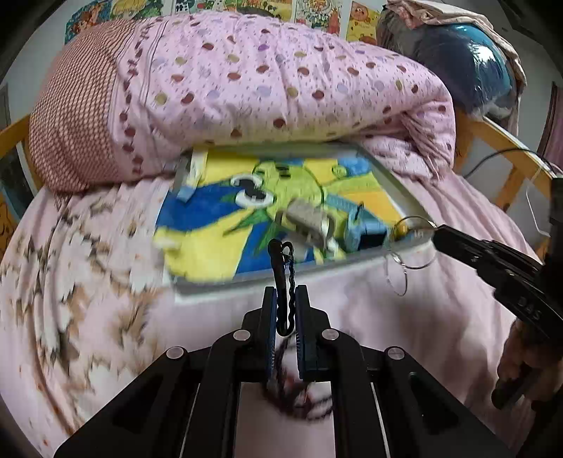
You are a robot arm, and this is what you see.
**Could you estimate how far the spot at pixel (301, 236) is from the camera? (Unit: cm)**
23.4 cm.

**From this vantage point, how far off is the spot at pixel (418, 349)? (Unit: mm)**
165 mm.

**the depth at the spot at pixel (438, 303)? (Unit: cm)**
20.1 cm.

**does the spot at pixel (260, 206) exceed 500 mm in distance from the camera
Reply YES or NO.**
NO.

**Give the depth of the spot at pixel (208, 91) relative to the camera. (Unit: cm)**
22.6 cm.

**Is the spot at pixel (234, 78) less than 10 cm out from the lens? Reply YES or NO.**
NO.

